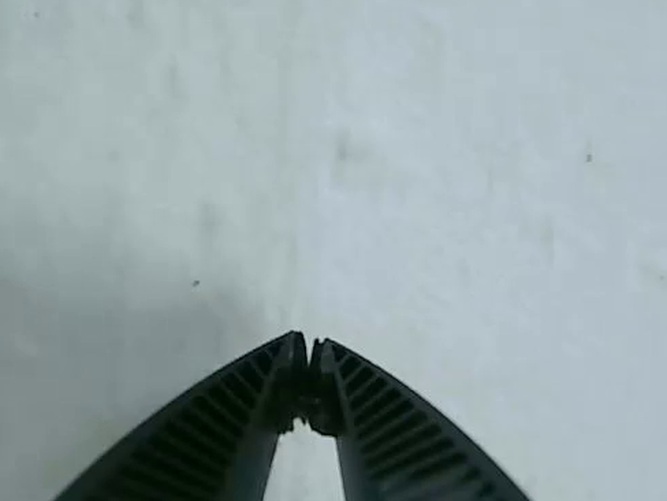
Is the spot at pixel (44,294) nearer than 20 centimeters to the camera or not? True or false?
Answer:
true
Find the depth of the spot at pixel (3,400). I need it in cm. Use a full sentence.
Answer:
The distance between the lens and the spot at pixel (3,400) is 12.9 centimeters.
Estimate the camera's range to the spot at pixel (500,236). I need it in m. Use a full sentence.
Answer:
Measured from the camera, the spot at pixel (500,236) is 0.184 meters away.
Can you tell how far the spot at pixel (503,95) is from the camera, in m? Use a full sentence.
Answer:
From the lens, the spot at pixel (503,95) is about 0.186 meters away.
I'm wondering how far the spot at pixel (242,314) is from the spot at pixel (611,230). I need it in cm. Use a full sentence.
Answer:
The direct distance between the spot at pixel (611,230) and the spot at pixel (242,314) works out to 12.5 centimeters.
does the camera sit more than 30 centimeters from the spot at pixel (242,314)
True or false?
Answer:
false
